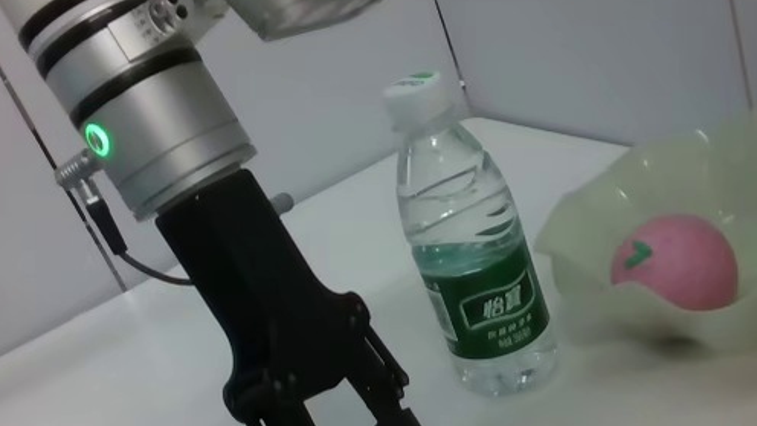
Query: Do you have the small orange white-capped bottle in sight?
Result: no
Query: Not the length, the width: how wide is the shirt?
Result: The camera can't see the shirt from here.
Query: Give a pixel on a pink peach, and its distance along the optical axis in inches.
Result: (676,263), 18.7 inches
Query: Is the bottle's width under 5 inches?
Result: yes
